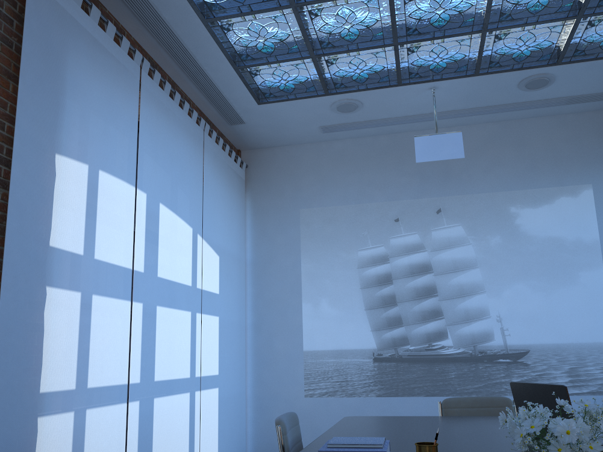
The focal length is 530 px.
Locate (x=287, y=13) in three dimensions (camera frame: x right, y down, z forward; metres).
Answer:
(-0.12, -1.75, 4.48)

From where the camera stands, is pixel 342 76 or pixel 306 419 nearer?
pixel 342 76

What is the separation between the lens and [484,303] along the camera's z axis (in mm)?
6150

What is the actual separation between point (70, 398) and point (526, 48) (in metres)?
4.83

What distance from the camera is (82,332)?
3.48m

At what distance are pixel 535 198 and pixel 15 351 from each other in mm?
5580

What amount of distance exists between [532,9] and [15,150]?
406cm

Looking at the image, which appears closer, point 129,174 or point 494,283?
point 129,174

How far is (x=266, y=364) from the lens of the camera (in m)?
6.56

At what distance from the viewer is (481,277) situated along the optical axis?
6.23m

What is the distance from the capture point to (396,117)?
21.0 ft

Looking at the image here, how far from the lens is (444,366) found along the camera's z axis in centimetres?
609

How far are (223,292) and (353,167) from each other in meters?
2.34

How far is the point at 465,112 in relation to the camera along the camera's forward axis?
6.32 m

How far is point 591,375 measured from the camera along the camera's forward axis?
18.8 feet

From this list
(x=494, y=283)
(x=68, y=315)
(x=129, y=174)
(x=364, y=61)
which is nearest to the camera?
(x=68, y=315)

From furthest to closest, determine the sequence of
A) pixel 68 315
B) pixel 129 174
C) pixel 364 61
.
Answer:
pixel 364 61
pixel 129 174
pixel 68 315

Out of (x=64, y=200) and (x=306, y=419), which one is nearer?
(x=64, y=200)

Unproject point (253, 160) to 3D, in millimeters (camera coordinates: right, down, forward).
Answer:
(-650, -883, 7237)

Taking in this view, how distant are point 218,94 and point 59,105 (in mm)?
2428

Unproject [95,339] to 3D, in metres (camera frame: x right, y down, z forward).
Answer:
(-1.41, 0.78, 3.61)

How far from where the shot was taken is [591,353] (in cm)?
578

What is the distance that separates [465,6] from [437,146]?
4.47ft
